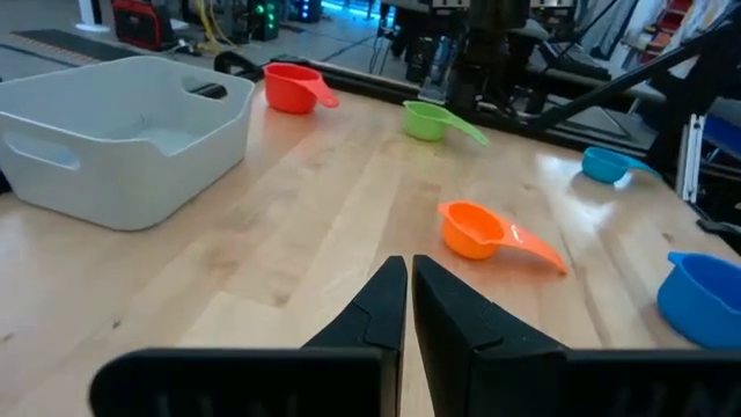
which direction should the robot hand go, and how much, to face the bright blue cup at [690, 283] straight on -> right 24.3 centimeters, then down 9.9 centimeters
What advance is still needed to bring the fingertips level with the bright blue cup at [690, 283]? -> 16.4 centimeters
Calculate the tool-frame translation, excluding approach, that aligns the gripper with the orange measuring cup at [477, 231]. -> right 8.9 centimeters, then down 8.4 centimeters
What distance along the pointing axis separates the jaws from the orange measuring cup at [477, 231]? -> 23.6 centimeters
